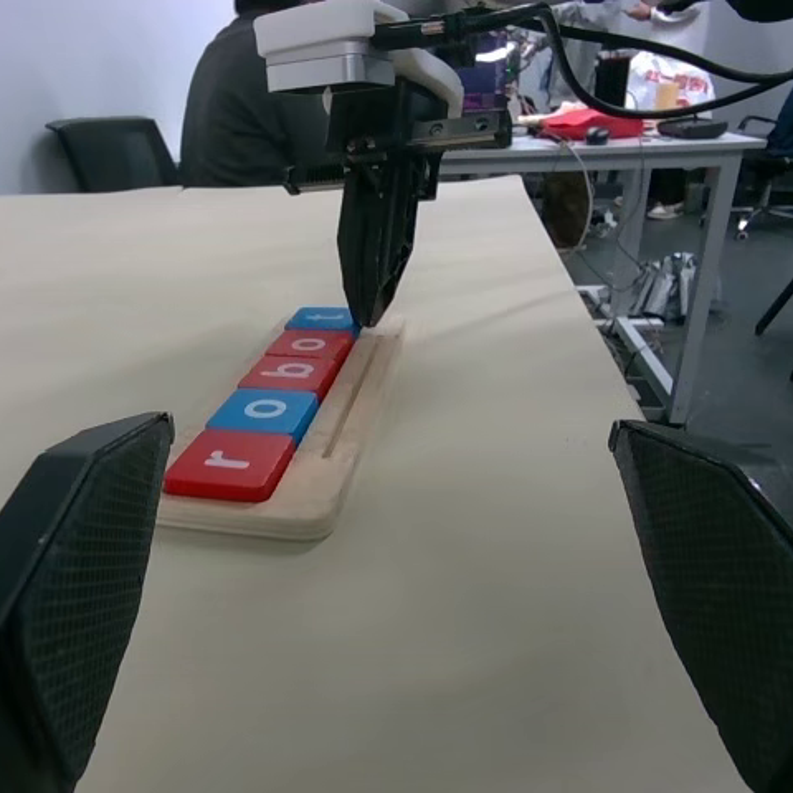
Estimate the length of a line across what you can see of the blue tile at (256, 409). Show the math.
Actual span ≈ 3.2 cm
Edge pixels: (223, 404), (312, 418)
Apparent span = sqrt((312 - 223)^2 + (418 - 404)^2) = 90 px
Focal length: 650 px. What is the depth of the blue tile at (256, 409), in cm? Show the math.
Depth = focal length * actual span / apparent span = 650 * 3.2 / 90 = 23.1 cm
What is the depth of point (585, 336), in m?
0.30
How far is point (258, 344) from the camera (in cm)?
29.6
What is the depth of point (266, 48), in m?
0.23
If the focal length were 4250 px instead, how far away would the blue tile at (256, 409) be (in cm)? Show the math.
Depth = focal length * actual span / apparent span = 4250 * 3.2 / 90 = 151.1 cm
